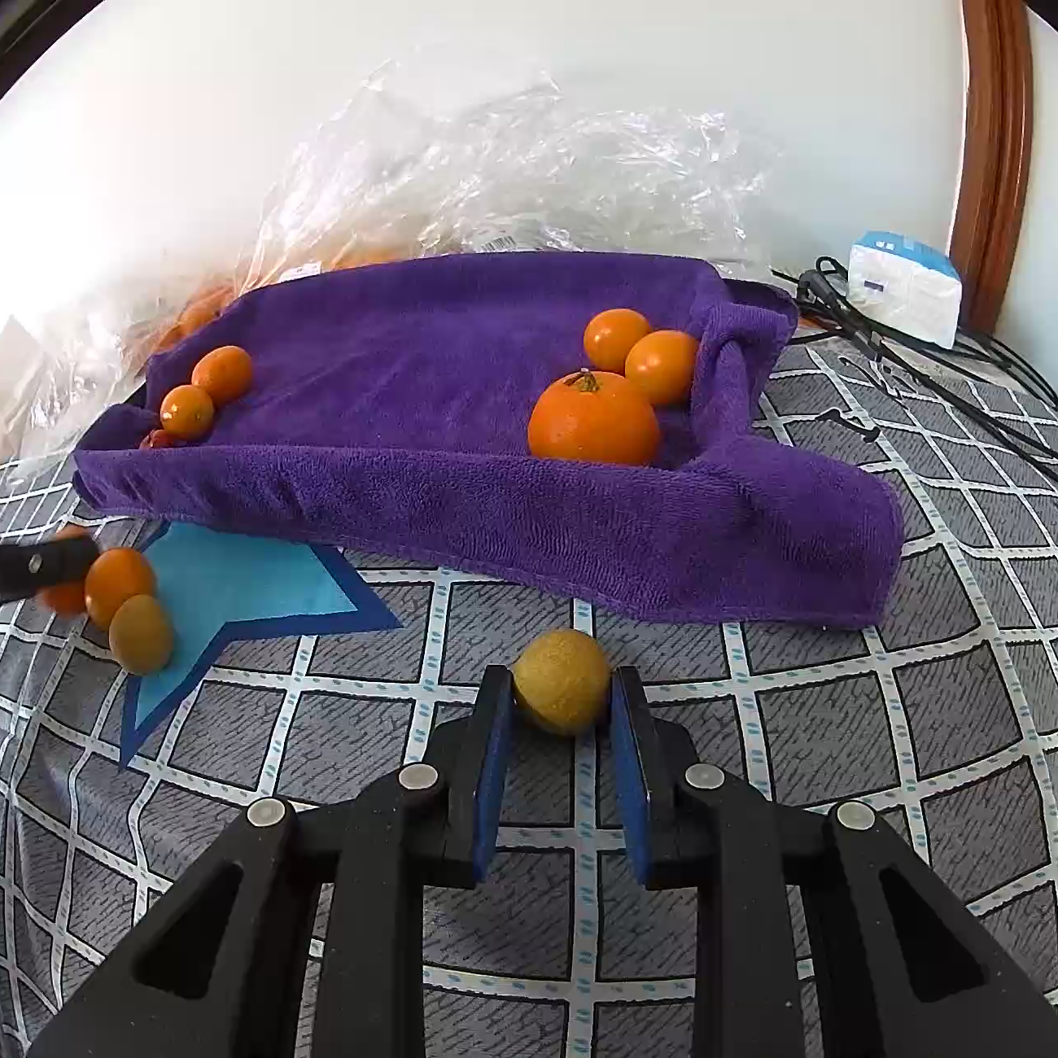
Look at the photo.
Operator: I'm curious how wide the small yellow-brown fruit is. Report lengths in centimeters.
Robot: about 2.3 centimeters
Operator: depth from camera for the small yellow-brown fruit
Report lengths in centimeters.
Robot: about 10.6 centimeters
Operator: I'm trying to tell which is farther from the camera, the purple towel or the big orange.
Robot: the purple towel
Operator: Estimate depth: the white box. Report lengths in centimeters.
Robot: about 25.4 centimeters
